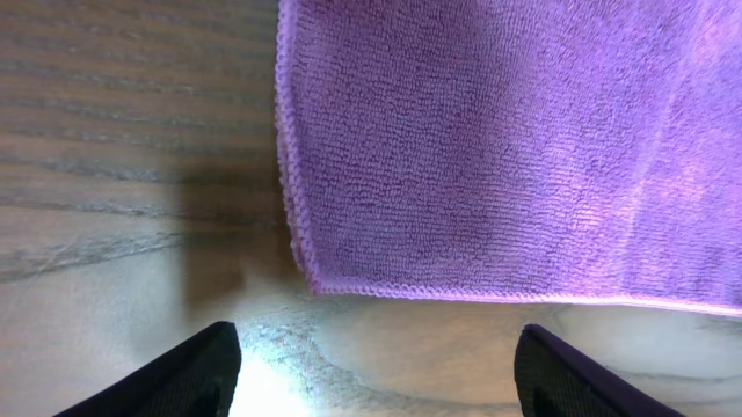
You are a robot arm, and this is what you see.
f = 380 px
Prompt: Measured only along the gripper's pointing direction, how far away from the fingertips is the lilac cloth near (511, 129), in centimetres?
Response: 6 cm.

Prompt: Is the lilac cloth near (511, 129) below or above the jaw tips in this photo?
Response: Above.

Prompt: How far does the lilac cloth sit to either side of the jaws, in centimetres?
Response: Right: 5 cm.

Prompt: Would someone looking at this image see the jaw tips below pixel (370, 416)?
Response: No.

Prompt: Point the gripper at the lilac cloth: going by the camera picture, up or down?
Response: Up.

